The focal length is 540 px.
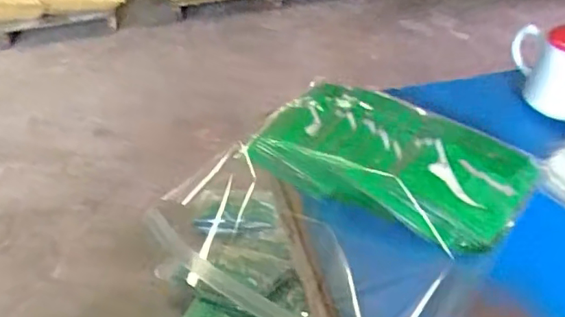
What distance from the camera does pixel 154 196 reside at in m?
1.696

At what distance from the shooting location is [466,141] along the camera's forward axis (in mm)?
561

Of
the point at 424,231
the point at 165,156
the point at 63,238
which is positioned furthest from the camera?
the point at 165,156

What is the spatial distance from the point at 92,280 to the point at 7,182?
0.627m

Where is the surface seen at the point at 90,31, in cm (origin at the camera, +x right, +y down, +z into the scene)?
(-96.2, -63.3, 270.0)

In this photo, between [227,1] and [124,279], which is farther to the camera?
[227,1]

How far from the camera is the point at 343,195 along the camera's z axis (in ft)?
1.797

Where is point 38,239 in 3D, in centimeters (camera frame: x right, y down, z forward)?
(-72.2, 24.1, 159.6)

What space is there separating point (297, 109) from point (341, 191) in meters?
0.124

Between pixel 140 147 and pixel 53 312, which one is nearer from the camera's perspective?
pixel 53 312

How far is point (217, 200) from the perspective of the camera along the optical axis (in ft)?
5.371

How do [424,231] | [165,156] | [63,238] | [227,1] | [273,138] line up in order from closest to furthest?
[424,231]
[273,138]
[63,238]
[165,156]
[227,1]

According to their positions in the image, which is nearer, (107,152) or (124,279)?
(124,279)

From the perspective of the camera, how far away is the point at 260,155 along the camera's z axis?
0.593 metres

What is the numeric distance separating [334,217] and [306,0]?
228.7 cm

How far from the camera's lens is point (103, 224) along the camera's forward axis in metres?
1.632

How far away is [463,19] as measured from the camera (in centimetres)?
213.4

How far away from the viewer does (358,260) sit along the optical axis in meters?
0.536

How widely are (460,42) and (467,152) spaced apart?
5.919 ft

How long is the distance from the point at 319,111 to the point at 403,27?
5.925 feet

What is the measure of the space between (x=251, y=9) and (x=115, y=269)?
1.710 metres

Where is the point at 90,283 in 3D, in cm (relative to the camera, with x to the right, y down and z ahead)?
(-52.1, 33.9, 146.0)

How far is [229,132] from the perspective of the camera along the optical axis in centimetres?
173.2
